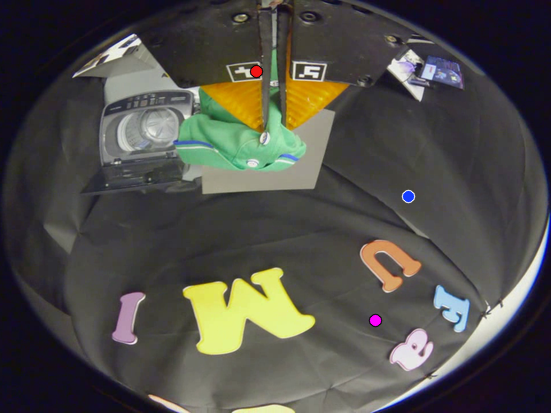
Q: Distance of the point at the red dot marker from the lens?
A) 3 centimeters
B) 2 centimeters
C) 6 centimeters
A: C) 6 centimeters
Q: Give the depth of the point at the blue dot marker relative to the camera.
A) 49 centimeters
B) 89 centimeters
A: B) 89 centimeters
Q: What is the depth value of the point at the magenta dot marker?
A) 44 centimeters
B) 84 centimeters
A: A) 44 centimeters
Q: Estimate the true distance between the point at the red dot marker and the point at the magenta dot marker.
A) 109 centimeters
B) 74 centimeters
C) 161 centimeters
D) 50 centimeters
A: B) 74 centimeters
